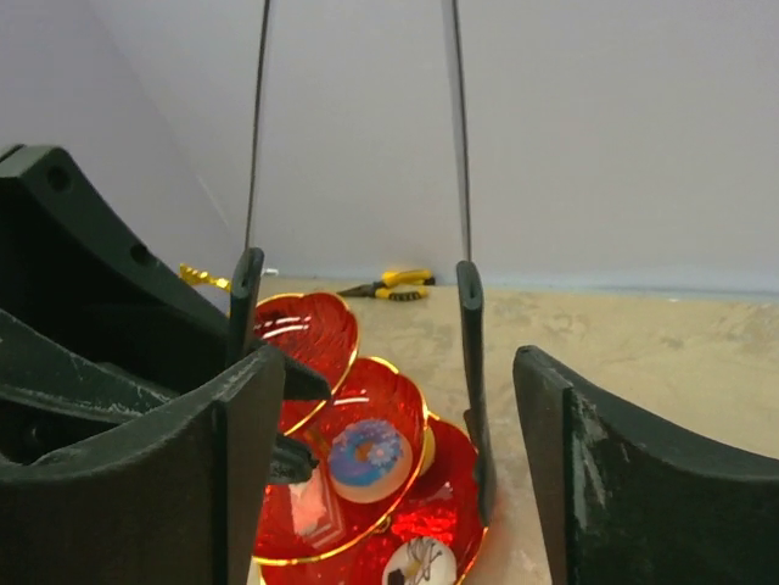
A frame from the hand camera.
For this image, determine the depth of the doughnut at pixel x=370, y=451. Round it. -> approx. 41 centimetres
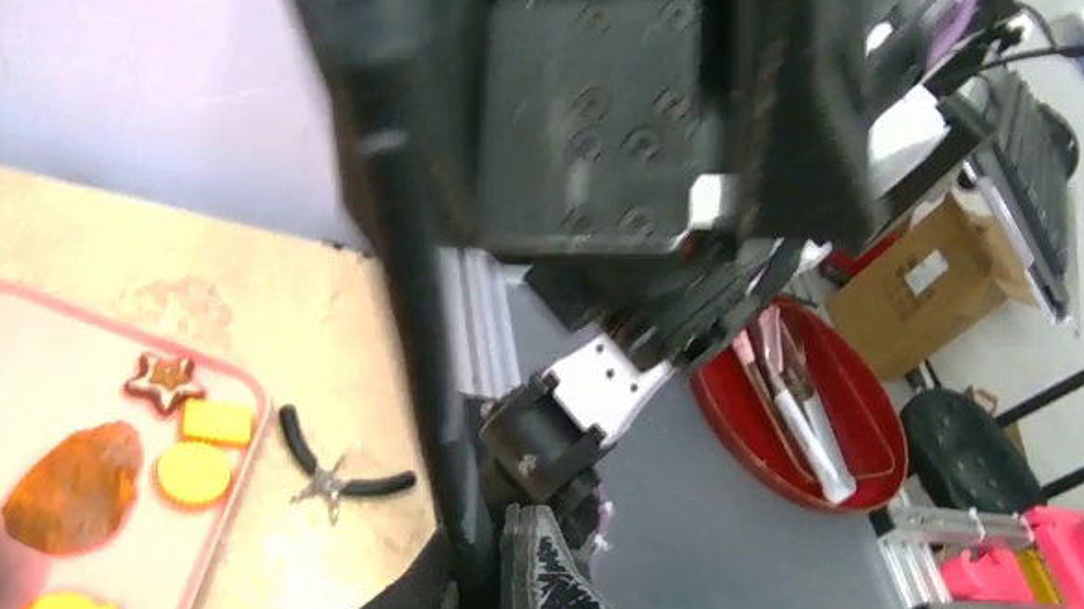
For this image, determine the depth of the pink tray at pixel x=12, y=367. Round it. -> approx. 53 centimetres
